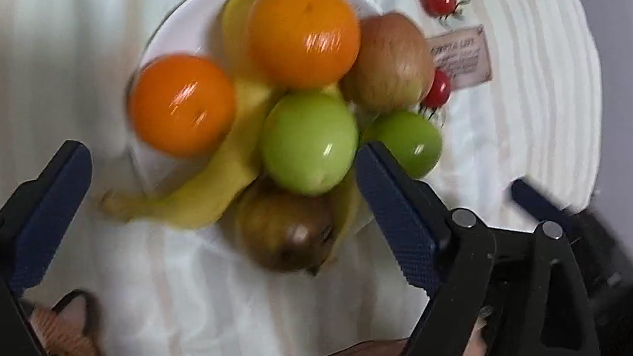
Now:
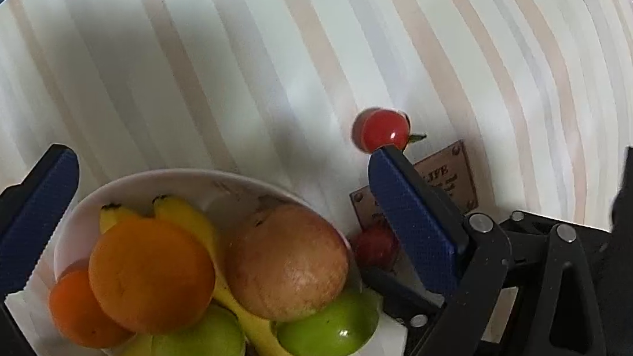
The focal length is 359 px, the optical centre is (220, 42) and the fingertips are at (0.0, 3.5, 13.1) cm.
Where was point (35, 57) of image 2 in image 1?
out of view
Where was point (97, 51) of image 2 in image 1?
out of view
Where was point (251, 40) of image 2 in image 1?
out of view
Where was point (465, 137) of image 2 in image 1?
[485, 25]
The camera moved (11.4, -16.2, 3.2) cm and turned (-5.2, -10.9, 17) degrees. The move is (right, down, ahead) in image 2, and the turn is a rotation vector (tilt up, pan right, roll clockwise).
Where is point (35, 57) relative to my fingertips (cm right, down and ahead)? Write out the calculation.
In image 1: out of view, so can't triangulate
Depth ≈ 20.2 cm
Right of the camera ≈ -11.5 cm
Down from the camera ≈ 0.9 cm
Offset = (right, down, depth) - fingertips = (-11.5, 0.9, 20.2) - (0.0, 3.5, 13.1) = (-11.5, -2.6, 7.1) cm
Is that point where the fingertips would close? no
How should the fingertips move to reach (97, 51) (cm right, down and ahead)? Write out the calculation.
In image 1: out of view, so can't triangulate
Depth ≈ 20.5 cm
Right of the camera ≈ -7.3 cm
Down from the camera ≈ 0.6 cm
Offset = (right, down, depth) - fingertips = (-7.3, 0.6, 20.5) - (0.0, 3.5, 13.1) = (-7.3, -2.9, 7.4) cm
Is that point where the fingertips would close? no
